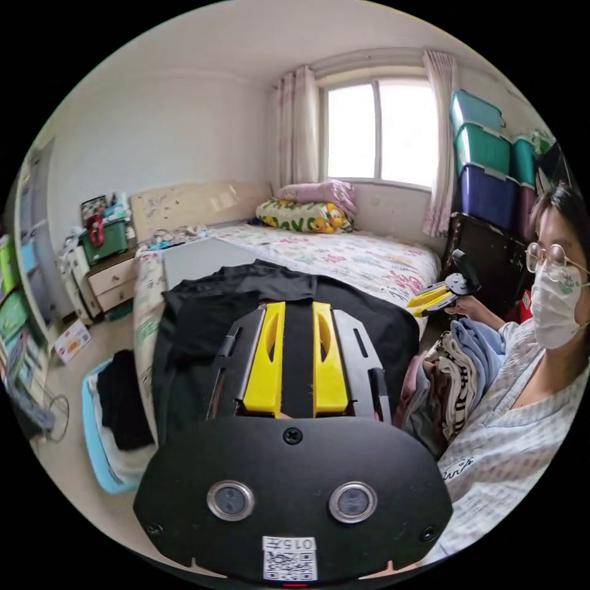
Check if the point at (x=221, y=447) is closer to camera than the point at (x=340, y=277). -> Yep.
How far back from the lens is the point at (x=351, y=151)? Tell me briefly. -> 1.898 meters from the camera.
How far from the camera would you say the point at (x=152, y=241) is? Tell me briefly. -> Roughly 1.475 meters.
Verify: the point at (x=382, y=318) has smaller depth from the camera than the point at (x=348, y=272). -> Yep.
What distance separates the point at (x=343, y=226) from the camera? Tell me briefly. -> Estimated at 1.908 meters.
